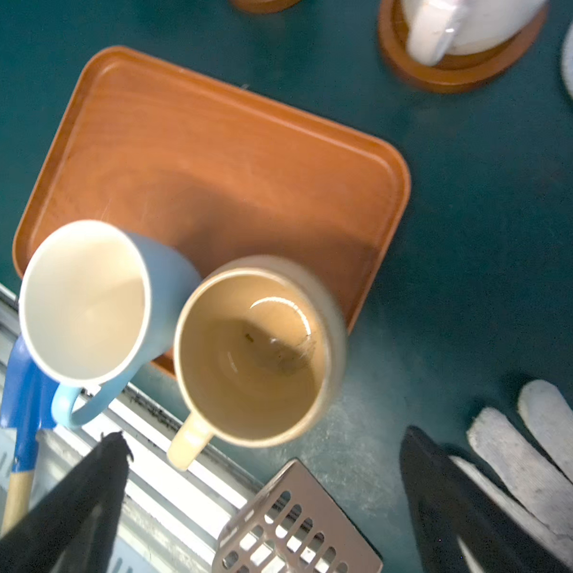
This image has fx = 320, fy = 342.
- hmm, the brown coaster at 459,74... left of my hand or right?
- right
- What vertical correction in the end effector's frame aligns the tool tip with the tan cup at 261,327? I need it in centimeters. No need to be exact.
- down by 7 centimetres
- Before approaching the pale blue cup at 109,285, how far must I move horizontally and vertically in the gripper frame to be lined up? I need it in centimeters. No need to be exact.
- left by 10 centimetres / down by 2 centimetres
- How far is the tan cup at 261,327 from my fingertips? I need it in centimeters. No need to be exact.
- 16 centimetres
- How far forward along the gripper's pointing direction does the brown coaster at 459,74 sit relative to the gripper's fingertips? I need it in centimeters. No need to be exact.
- 20 centimetres
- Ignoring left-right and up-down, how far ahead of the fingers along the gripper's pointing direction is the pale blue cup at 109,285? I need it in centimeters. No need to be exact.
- 13 centimetres
